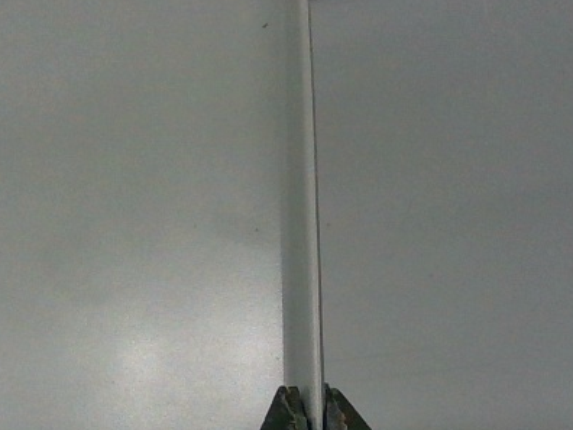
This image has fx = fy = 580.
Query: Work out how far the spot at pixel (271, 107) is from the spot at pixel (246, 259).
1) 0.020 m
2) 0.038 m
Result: 2
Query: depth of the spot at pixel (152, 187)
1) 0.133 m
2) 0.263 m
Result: 1
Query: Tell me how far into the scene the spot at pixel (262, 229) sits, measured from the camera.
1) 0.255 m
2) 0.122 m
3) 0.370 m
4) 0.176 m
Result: 2
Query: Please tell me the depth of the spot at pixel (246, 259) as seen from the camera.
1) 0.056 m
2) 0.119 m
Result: 2
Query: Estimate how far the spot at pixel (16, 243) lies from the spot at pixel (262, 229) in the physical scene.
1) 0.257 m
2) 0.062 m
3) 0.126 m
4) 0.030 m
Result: 2
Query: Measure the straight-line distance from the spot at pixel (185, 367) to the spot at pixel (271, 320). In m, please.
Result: 0.019 m
